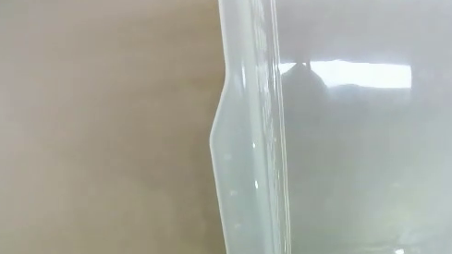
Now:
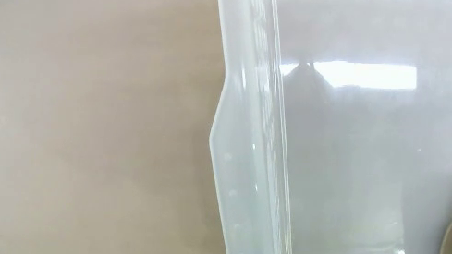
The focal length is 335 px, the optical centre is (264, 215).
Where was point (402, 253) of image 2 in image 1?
[401, 252]
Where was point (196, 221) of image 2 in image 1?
[196, 218]
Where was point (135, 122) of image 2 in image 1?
[136, 121]
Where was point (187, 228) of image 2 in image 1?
[187, 225]
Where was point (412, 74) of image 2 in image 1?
[408, 73]
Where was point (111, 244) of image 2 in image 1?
[112, 241]
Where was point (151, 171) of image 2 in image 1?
[152, 169]
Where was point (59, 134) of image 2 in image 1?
[62, 133]
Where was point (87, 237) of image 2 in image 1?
[88, 235]
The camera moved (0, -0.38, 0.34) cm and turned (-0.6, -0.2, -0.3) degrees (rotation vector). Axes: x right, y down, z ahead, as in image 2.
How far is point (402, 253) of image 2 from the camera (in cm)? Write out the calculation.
In image 1: (401, 252)
Lens distortion: too large to triangulate
Depth by eye ~ 18.8 cm
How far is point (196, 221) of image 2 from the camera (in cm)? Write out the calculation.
In image 1: (196, 218)
Lens distortion: small
With the camera's turn undone = (196, 218) rotated by (0.6, 0.2, 0.3) degrees = (197, 214)
Shift in y = 214 - 221 = -7 px, too small to triangulate
Depth by eye ~ 18.0 cm
